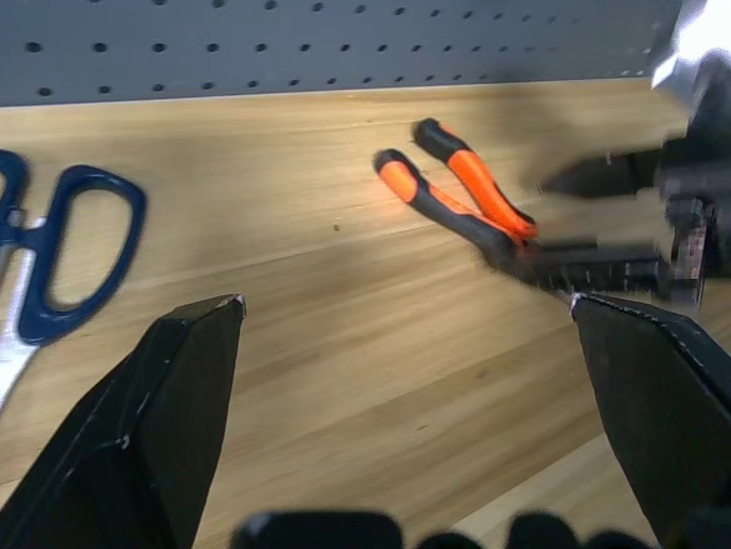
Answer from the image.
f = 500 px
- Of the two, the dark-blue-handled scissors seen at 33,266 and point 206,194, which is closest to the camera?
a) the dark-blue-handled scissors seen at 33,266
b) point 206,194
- a
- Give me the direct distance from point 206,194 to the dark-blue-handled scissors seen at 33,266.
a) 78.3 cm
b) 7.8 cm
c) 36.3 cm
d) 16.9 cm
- b
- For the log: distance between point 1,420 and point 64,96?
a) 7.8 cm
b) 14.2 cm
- b
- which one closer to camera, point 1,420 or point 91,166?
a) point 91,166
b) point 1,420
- b
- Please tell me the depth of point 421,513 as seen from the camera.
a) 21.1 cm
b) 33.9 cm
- a
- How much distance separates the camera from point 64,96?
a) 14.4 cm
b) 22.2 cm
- b
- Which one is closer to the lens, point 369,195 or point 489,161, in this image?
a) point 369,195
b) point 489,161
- a
